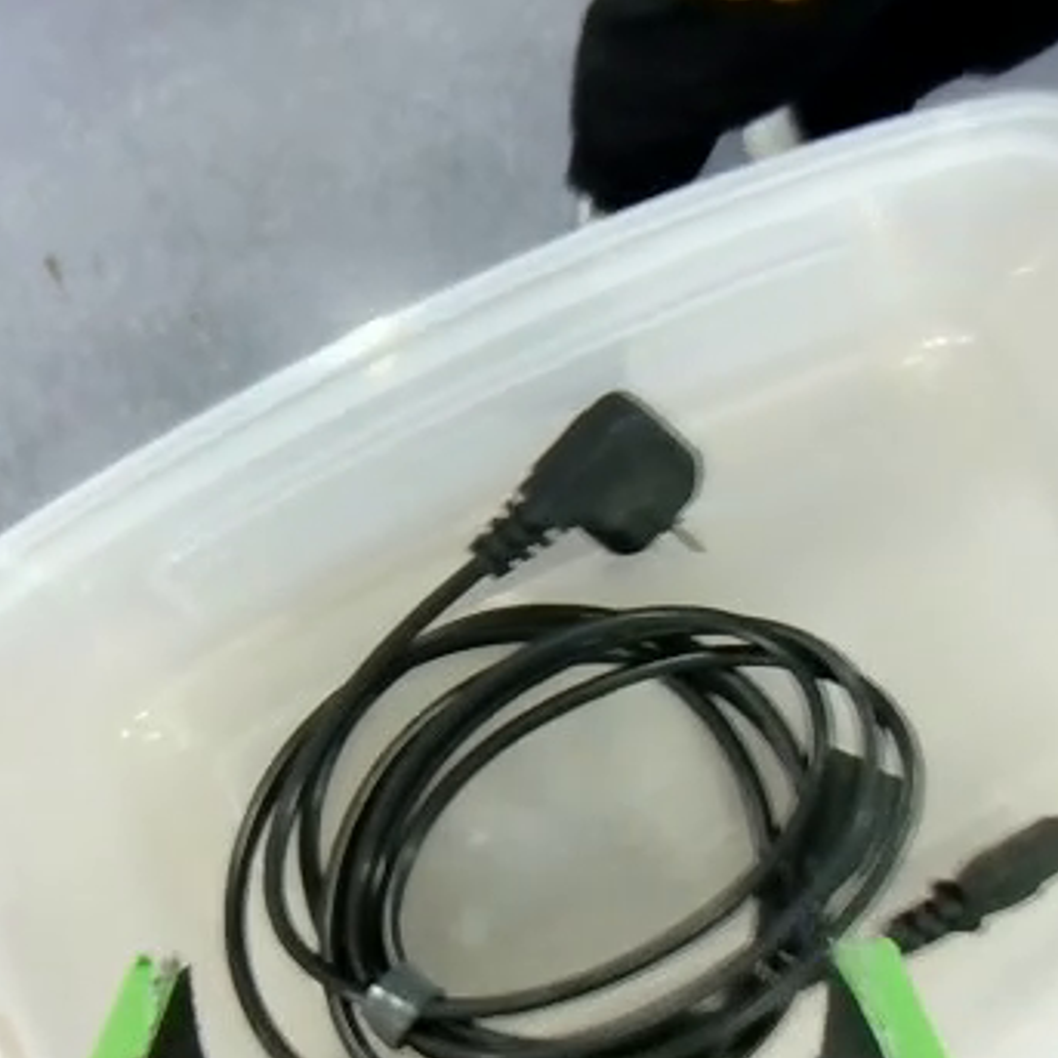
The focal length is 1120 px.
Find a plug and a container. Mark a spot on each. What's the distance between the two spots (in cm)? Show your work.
Plug: at (618, 479), depth: about 28.1 cm
Container: at (967, 359), depth: about 30.9 cm
Difference across the image: about 12.0 cm
Depth difference = 30.9 - 28.1 = 2.8 cm
Distance = sqrt(difference across the image^2 + depth difference^2) = sqrt(12.0^2 + 2.8^2) = 12.3 cm
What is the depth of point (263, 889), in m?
0.288
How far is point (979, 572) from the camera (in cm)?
31.8
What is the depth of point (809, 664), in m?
0.280
